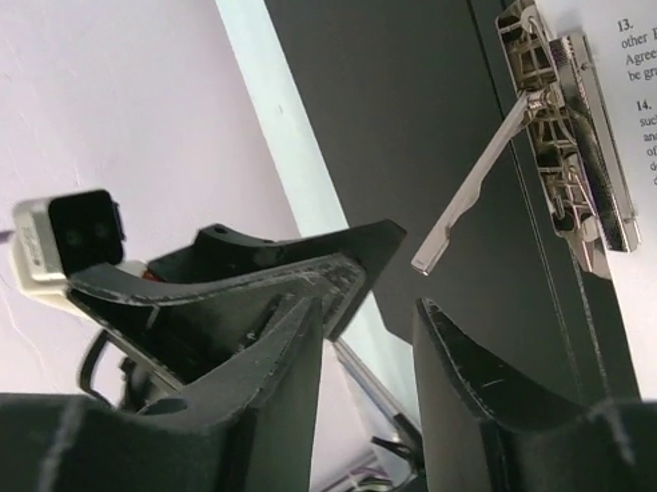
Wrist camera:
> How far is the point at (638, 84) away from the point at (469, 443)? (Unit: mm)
approximately 126mm
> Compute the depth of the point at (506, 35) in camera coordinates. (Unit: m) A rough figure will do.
approximately 0.18m
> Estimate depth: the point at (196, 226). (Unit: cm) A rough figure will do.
approximately 62cm
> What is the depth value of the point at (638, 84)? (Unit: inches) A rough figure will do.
approximately 5in
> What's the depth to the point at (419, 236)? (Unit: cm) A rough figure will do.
approximately 33cm
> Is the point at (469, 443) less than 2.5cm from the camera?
no
